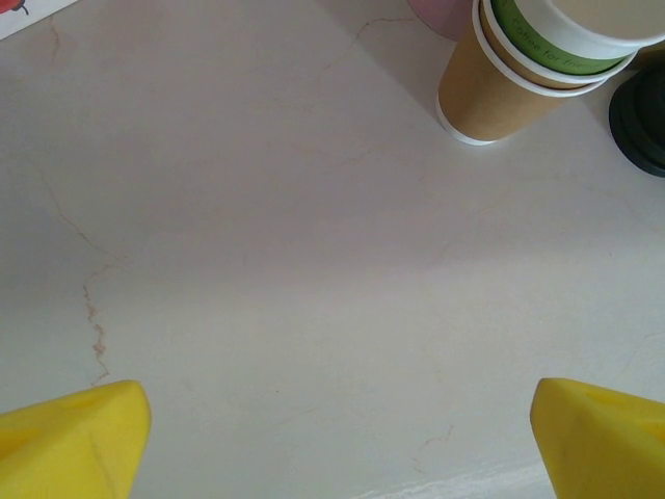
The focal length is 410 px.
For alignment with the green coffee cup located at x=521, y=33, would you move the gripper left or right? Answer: right
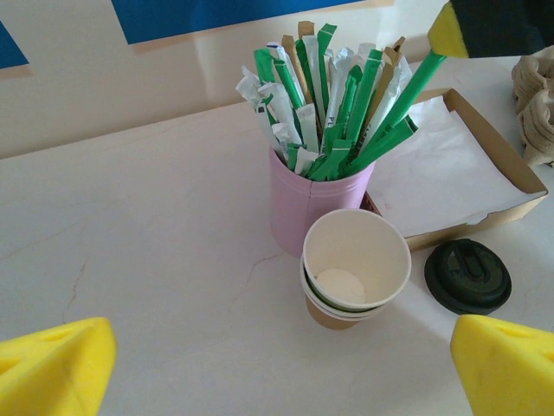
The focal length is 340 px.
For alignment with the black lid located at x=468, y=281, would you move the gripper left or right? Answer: right
